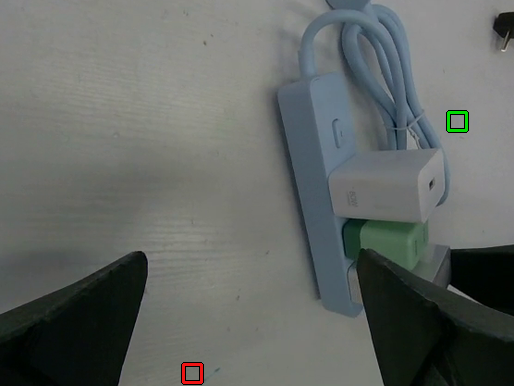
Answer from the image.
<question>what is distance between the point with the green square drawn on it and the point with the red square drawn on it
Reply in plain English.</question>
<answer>~35.4 cm</answer>
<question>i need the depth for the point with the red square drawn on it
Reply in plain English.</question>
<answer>Somewhere near 22.8 cm.</answer>
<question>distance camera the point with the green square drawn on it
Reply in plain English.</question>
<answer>The point with the green square drawn on it sits about 37.7 cm away.</answer>
